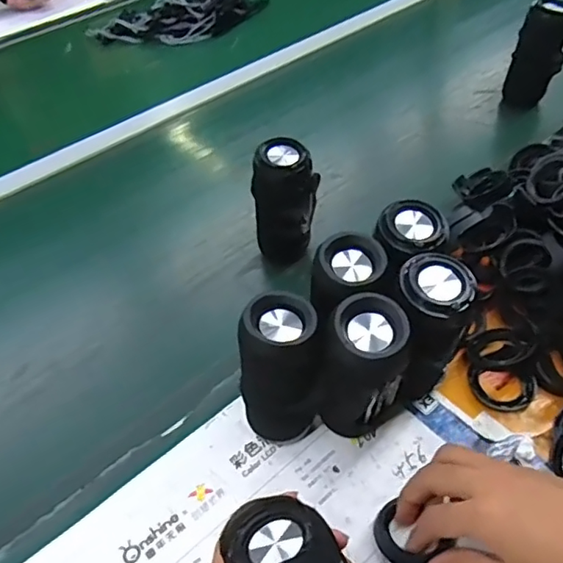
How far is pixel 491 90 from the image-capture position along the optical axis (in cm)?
94.6

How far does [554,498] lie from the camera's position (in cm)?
34.4

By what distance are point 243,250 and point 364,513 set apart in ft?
1.19

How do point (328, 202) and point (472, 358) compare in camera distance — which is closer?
point (472, 358)

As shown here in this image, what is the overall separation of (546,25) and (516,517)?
0.75 metres

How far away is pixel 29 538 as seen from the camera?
0.46 metres

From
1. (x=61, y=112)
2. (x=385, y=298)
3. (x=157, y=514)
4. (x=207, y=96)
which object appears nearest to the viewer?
(x=385, y=298)

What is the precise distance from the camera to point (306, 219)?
65.1 centimetres

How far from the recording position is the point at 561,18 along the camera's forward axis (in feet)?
2.60

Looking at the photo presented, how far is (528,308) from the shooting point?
559 millimetres

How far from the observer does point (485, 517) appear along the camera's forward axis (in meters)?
0.35

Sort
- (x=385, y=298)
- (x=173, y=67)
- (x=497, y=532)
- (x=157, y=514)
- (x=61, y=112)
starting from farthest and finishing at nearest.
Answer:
1. (x=61, y=112)
2. (x=173, y=67)
3. (x=157, y=514)
4. (x=385, y=298)
5. (x=497, y=532)

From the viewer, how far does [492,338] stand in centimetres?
56.0

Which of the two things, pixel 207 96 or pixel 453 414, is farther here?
pixel 207 96

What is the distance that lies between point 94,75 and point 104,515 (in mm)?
1310

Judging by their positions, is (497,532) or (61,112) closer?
(497,532)

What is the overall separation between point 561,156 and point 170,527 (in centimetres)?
54.3

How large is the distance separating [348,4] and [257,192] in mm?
1394

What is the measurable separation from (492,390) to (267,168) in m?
0.32

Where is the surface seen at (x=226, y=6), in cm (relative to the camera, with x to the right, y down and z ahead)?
(-12.2, -61.5, 120.9)

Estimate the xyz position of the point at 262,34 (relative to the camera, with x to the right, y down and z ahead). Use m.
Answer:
(-0.051, -0.643, 1.405)

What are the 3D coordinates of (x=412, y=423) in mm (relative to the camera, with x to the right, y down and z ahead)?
(123, 134, 509)

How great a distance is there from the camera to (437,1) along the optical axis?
1353 mm
